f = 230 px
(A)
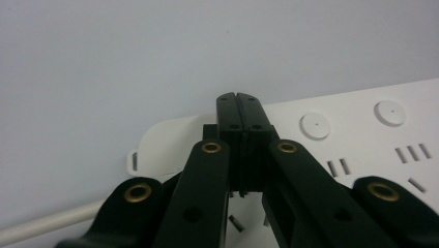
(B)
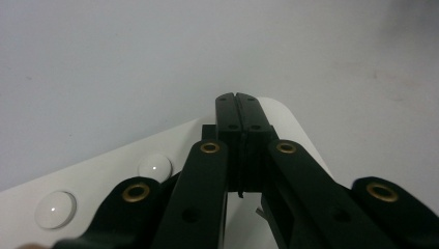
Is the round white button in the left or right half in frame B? Left
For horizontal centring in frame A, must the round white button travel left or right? Left
